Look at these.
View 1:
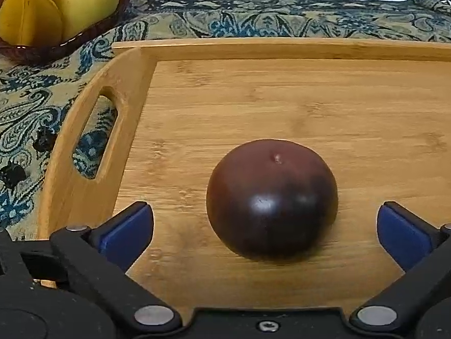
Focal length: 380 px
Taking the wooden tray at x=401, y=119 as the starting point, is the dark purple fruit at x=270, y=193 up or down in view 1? down
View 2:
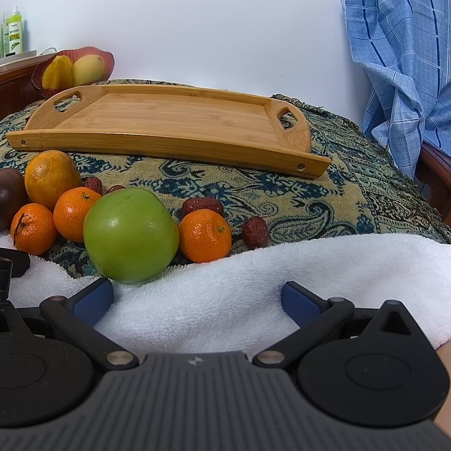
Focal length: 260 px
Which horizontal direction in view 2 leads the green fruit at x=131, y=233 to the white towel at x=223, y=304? right
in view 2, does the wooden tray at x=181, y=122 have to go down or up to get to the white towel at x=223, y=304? down
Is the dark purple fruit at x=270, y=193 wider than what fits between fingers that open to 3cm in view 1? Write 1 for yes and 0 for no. 1
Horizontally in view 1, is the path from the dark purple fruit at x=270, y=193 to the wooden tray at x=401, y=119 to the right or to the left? right
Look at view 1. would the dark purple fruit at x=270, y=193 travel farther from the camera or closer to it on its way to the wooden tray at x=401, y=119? farther
